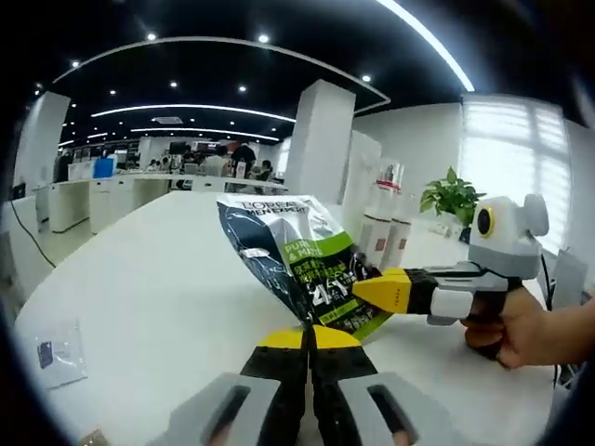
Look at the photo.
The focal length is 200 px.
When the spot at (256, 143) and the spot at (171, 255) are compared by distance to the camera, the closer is the spot at (171, 255).
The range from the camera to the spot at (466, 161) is 164 centimeters.
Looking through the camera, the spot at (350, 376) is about 6 centimeters away.
